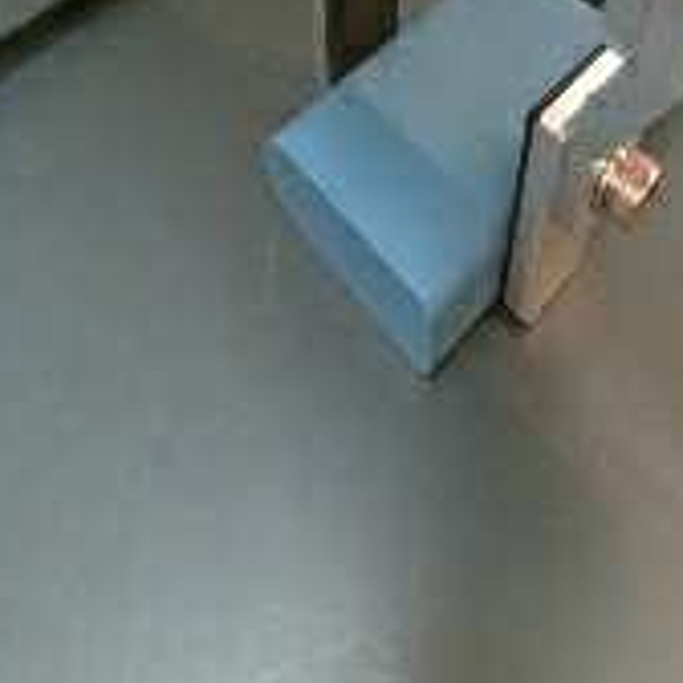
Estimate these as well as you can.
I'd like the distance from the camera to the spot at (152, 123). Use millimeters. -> Depth: 169 mm.
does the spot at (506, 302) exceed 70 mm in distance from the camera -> yes
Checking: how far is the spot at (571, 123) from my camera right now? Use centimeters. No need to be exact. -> It's roughly 11 cm from the lens.
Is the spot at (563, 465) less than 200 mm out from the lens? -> yes
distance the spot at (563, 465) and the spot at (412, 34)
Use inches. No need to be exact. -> I'd say 3 in.
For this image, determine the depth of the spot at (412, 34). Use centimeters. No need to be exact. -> Depth: 15 cm.
